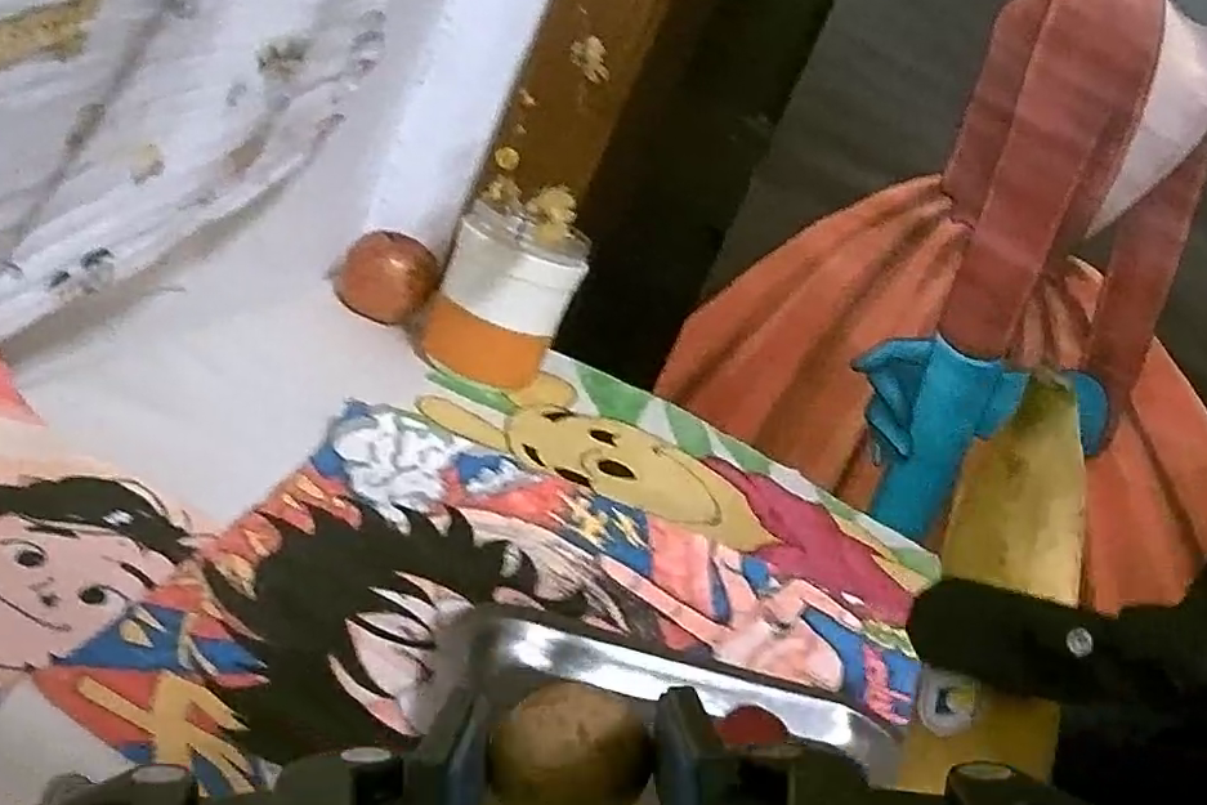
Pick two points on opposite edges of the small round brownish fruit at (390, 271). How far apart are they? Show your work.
Actual size: about 6.1 cm
Edges: (365, 317), (410, 237)
Size in pixels = sqrt((410 - 365)^2 + (317 - 237)^2) = 92 px
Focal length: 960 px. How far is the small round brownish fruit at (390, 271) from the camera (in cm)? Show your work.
Depth = focal length * actual size / size in pixels = 960 * 6.1 / 92 = 63.7 cm
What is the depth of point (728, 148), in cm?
81.4
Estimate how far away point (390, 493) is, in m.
0.423
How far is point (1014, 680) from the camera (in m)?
0.162
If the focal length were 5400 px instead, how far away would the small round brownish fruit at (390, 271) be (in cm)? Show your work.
Depth = focal length * actual size / size in pixels = 5400 * 6.1 / 92 = 358.0 cm
